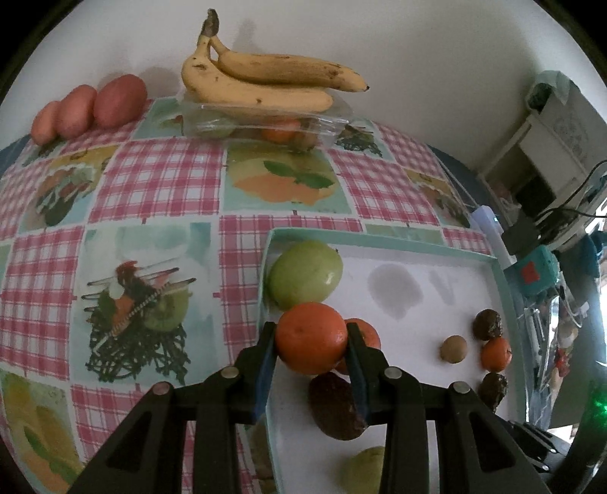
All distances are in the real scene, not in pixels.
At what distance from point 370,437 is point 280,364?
8.5 centimetres

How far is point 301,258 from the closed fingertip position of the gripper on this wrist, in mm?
40

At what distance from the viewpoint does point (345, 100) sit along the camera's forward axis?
32.1cm

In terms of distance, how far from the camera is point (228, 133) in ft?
0.694

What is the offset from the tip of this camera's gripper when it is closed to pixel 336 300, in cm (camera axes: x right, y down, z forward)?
(2.1, -1.0, 3.8)

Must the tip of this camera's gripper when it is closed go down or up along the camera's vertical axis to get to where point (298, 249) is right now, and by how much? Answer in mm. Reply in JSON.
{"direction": "up", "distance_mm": 45}

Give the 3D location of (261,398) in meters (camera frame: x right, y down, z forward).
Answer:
(-0.016, 0.047, 0.073)

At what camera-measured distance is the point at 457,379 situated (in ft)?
0.559

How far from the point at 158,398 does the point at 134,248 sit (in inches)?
4.96

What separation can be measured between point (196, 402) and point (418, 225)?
25.8 centimetres

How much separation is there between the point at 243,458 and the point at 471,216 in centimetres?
45.2

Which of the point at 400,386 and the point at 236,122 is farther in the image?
the point at 236,122

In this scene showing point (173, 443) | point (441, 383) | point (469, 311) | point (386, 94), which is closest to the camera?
point (173, 443)

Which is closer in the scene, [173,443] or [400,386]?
[173,443]

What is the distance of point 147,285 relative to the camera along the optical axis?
0.132 metres

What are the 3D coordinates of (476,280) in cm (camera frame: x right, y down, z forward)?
(21.7, 1.8, 24.3)

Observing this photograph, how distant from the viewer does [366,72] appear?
0.906ft

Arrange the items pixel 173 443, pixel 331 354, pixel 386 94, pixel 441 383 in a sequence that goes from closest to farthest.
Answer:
pixel 173 443 < pixel 331 354 < pixel 441 383 < pixel 386 94

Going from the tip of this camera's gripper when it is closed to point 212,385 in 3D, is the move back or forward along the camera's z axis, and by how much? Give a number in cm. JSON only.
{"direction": "back", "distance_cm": 6.2}

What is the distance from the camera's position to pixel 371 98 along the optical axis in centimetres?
32.0

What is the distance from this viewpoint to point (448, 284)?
219 millimetres

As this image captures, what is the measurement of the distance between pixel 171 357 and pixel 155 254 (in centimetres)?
7.3

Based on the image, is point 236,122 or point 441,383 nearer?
point 441,383

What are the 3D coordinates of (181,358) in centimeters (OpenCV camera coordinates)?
(-7.8, 5.7, 12.2)

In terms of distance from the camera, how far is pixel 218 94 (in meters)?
0.155

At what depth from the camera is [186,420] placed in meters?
0.063

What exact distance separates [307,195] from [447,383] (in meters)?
0.218
